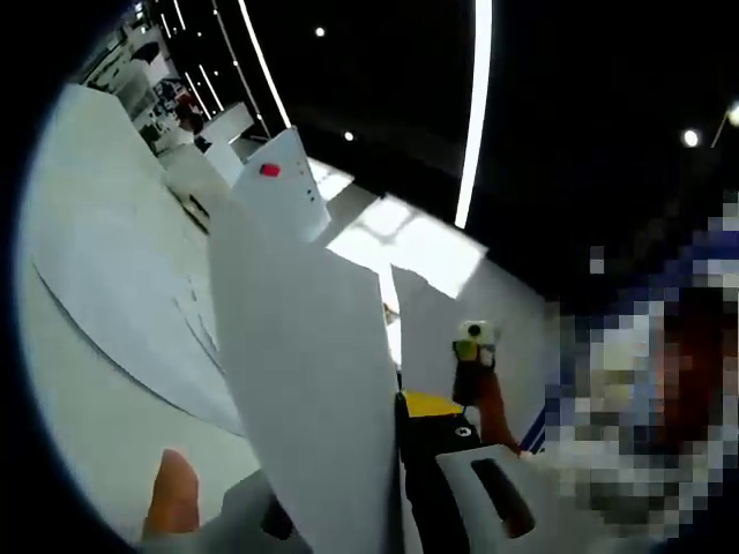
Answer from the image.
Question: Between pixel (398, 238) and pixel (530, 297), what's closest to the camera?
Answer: Pixel (530, 297)

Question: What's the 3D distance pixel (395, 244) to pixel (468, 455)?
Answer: 3.24 meters

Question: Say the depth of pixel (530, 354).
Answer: 2.31 meters

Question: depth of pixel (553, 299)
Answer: 2.63 meters

